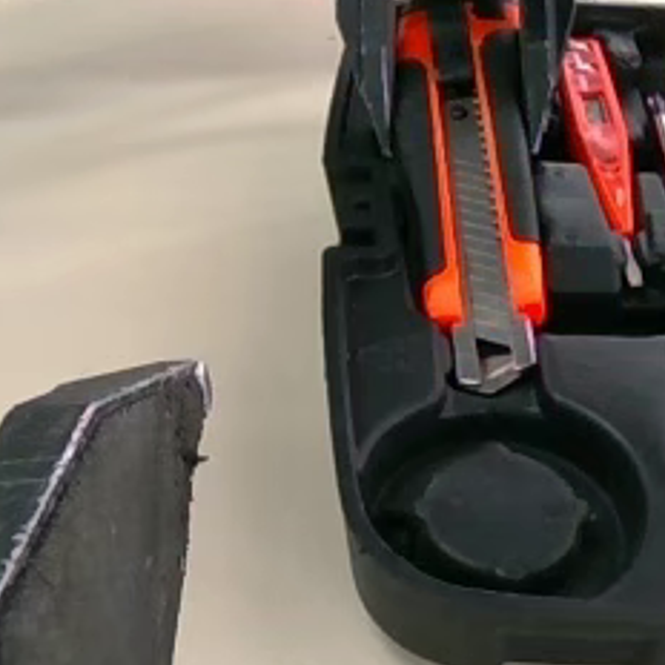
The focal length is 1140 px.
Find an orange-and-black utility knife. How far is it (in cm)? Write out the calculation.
Position in the image: (460, 141)
Opposite edges: (411, 191), (531, 179)
Apparent size = √((531 − 411)² + (191 − 179)²) = 121 px
Actual size ≈ 3.2 cm
Distance from the camera = focal length × actual size ÷ apparent size = 1140 × 3.2 ÷ 121 = 30.1 cm
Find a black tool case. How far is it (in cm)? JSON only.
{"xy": [525, 523], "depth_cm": 23.8}
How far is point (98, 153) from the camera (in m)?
0.353
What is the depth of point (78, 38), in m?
0.404
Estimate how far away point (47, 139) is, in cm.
35.6
